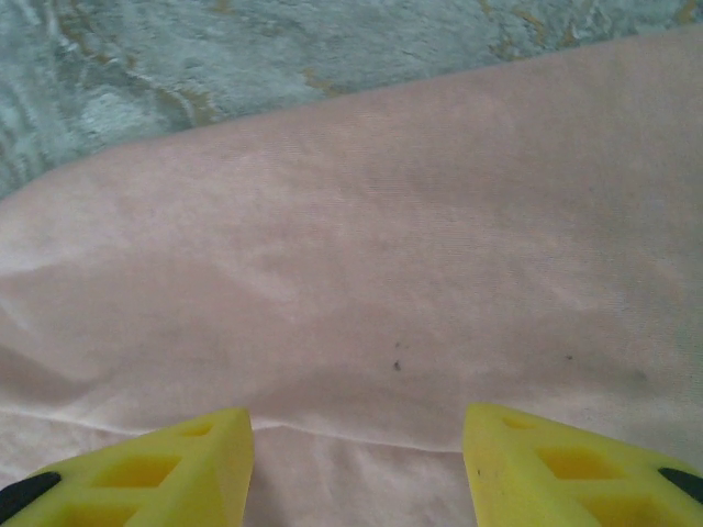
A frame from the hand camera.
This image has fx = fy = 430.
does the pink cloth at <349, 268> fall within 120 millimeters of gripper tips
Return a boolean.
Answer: true
